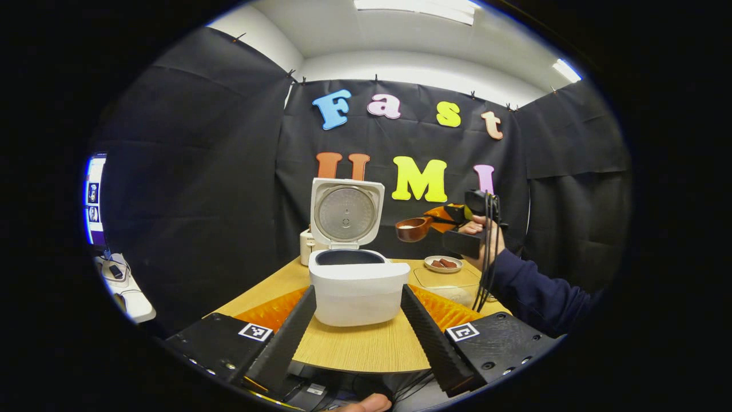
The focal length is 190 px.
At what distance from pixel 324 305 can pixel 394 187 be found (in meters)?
0.83

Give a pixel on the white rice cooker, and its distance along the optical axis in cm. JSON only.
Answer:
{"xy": [357, 286], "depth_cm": 31.0}

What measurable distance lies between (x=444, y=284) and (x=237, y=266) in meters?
0.96

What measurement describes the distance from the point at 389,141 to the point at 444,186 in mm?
446

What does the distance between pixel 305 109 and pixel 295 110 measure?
0.215 ft

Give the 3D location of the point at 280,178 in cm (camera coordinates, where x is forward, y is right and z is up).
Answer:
(95.8, -49.0, 20.7)

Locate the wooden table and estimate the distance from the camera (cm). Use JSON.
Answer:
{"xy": [366, 345], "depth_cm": 27.0}

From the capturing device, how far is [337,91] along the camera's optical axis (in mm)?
983

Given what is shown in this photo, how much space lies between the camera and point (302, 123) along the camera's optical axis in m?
0.98

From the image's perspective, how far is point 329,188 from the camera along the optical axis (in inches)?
20.17

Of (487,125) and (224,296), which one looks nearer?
(224,296)

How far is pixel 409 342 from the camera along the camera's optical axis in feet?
0.91

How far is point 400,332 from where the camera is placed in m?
0.32

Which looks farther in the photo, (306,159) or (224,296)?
(306,159)

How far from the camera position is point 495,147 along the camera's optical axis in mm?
929

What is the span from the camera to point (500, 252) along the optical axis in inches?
11.13

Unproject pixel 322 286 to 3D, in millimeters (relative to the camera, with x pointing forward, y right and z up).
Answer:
(301, -78, -160)

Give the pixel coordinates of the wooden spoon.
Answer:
[413, 229]

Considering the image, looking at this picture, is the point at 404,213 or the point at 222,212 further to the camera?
the point at 404,213

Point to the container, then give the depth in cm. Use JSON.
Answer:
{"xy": [446, 284], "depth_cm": 58.7}

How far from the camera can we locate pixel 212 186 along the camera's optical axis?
601mm
